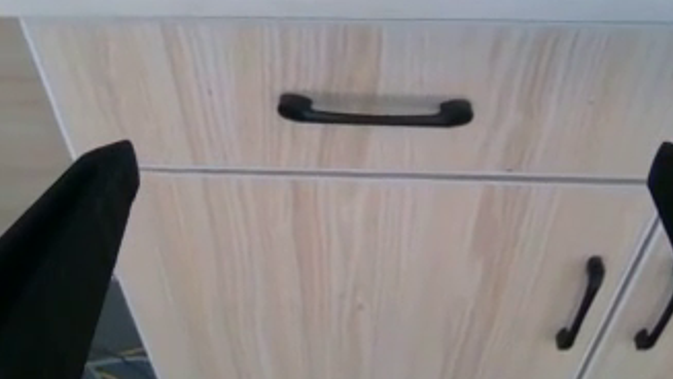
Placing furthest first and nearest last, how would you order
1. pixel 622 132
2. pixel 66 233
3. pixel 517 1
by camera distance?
pixel 622 132, pixel 517 1, pixel 66 233

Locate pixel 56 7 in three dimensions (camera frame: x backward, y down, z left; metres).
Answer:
(-0.391, -0.104, 0.158)

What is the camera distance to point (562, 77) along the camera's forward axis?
42.0 cm

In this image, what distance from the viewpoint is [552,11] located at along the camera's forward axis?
383mm

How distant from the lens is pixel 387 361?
67.4 centimetres

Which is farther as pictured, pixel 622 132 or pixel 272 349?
pixel 272 349

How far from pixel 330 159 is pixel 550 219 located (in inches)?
7.02

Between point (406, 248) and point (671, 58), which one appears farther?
point (406, 248)

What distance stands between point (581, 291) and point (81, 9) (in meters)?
0.45

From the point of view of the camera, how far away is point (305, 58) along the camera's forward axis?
415 millimetres

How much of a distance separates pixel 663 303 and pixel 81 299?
23.42 inches

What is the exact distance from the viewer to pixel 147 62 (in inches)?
16.55

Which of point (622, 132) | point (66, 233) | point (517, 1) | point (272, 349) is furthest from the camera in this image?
point (272, 349)

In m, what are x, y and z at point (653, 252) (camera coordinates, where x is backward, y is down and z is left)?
(-0.541, 0.051, -0.259)

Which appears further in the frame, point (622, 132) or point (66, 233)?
point (622, 132)

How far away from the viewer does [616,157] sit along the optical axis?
0.47 m

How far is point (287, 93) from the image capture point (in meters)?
0.43

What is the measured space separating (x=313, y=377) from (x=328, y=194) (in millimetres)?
276

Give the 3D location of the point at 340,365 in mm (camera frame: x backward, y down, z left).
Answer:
(-683, 178, -7)

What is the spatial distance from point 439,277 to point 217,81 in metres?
0.26

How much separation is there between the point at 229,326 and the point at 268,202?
18.0 centimetres

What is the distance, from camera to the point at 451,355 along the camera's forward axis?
26.18 inches

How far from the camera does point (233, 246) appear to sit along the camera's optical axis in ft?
1.80
